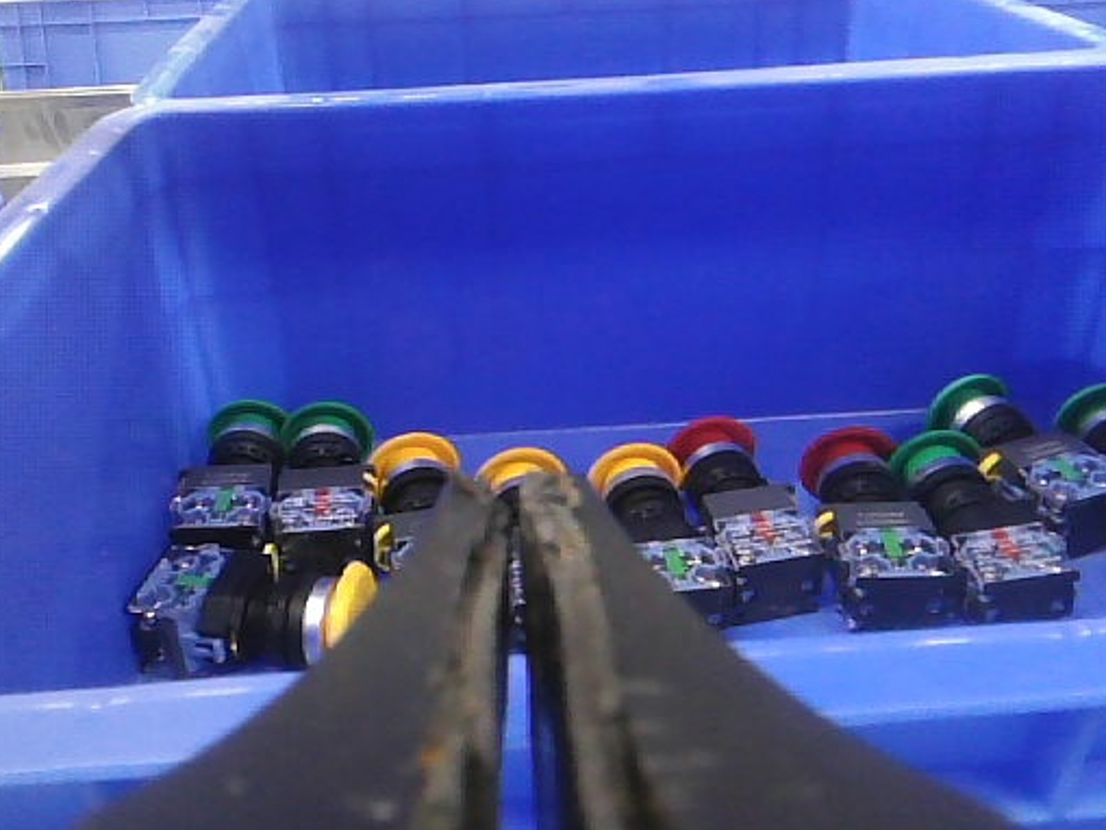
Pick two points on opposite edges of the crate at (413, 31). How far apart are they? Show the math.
Physical span ≈ 42.2 cm
Edge pixels: (179, 42), (1010, 5)
Apparent span = √((1010 − 179)² + (42 − 5)²) = 832 px
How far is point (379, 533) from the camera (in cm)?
38.7
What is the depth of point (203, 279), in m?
0.436
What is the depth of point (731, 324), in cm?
46.5
